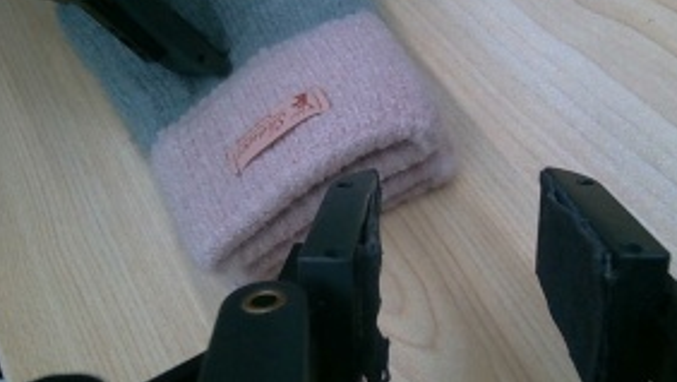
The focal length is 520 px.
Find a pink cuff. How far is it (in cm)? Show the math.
Location: (306, 145)
Opposite edges: (174, 214), (423, 79)
Size in the image = √((423 - 174)² + (214 - 79)²) = 283 px
Physical size ≈ 8.1 cm
Distance from the camera = focal length × physical size / size in the image = 520 × 8.1 / 283 = 14.9 cm
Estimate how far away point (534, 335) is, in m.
0.142
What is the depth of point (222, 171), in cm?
14.5
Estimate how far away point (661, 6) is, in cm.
17.3
